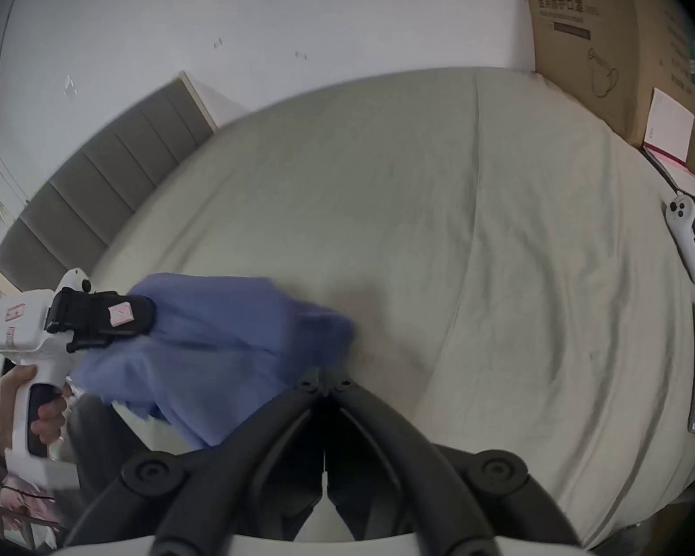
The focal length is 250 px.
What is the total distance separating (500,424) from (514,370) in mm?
40

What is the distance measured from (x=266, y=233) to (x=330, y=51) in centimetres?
89.4

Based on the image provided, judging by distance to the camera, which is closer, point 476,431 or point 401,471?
point 401,471

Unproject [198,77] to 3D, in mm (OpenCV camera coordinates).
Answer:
(-686, -966, 781)

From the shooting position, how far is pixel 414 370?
0.172 metres

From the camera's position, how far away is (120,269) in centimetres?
42.7

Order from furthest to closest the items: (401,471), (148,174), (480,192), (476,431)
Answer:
(148,174) → (480,192) → (476,431) → (401,471)

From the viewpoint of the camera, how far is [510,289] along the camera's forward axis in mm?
183

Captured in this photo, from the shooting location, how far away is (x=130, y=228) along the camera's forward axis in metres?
0.571

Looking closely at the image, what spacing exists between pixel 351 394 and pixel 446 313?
0.131 metres

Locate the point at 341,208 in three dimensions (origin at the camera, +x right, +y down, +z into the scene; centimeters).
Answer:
(-0.7, -8.5, 29.8)

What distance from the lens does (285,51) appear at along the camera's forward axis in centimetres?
70.0

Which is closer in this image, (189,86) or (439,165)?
(439,165)

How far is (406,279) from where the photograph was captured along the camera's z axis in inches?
8.57

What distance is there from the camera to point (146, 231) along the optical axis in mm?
485

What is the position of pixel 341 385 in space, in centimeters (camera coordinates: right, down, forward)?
(-0.2, 4.2, 9.1)

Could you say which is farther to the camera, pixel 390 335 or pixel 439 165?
pixel 439 165

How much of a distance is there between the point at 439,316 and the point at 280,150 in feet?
1.529

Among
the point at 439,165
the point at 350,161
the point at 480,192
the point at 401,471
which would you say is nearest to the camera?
the point at 401,471

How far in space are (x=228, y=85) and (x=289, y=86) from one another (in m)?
0.310

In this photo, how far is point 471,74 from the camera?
55.4cm

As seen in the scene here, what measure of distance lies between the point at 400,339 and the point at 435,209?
14.8cm

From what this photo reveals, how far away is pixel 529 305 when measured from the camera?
17.1cm
